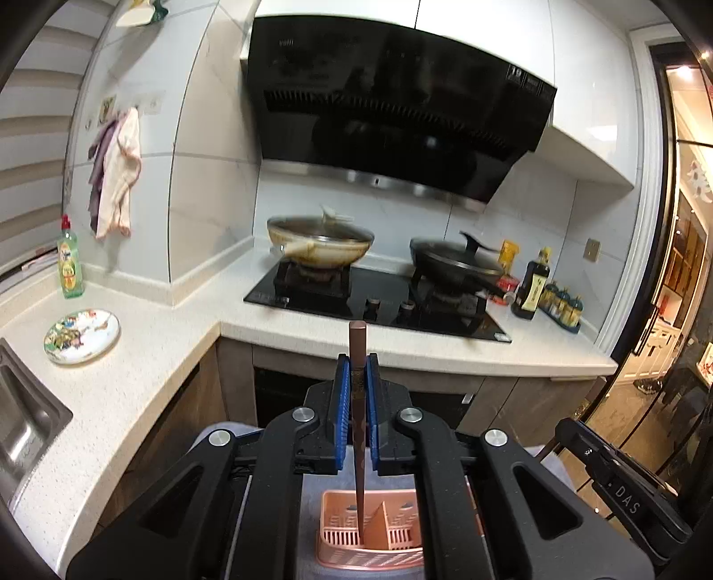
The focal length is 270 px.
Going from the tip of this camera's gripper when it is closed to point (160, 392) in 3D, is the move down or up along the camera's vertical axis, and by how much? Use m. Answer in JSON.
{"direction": "down", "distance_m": 0.132}

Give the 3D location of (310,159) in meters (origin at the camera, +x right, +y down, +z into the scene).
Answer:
(-0.168, -0.470, 0.909)

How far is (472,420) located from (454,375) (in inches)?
8.78

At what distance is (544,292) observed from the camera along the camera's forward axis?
106.9 centimetres

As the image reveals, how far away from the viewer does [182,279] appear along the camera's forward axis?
23.33 inches

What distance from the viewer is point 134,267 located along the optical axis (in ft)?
1.729

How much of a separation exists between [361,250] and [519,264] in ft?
2.791

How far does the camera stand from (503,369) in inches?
24.26

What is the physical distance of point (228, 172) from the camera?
730 mm

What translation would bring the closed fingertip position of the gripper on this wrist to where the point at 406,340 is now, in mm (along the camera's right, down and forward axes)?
(117, 86, 512)

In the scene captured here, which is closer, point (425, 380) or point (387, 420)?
point (387, 420)

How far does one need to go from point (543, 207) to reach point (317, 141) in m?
1.037

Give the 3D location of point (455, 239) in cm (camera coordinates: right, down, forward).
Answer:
(41.7, -21.0, 109.7)

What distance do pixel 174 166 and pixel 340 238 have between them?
0.457 metres

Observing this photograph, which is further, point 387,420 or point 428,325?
point 428,325

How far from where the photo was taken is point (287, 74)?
576 millimetres

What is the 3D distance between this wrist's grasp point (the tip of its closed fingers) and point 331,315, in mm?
561

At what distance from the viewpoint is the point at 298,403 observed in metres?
0.674

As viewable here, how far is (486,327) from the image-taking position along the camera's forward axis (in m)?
0.769

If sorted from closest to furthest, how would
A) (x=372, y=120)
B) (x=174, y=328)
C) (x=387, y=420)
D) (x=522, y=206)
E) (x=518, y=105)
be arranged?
(x=387, y=420), (x=174, y=328), (x=518, y=105), (x=372, y=120), (x=522, y=206)

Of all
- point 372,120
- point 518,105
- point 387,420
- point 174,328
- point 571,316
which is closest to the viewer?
point 387,420

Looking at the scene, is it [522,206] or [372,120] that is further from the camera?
[522,206]

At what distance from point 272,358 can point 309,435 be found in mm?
582

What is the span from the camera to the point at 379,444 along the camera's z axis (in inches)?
2.78

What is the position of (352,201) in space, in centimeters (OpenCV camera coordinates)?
(-1.8, -34.7, 104.5)

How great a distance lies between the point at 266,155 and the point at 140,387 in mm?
878

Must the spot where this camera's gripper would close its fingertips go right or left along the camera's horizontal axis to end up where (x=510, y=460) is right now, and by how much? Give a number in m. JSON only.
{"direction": "right", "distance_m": 0.040}
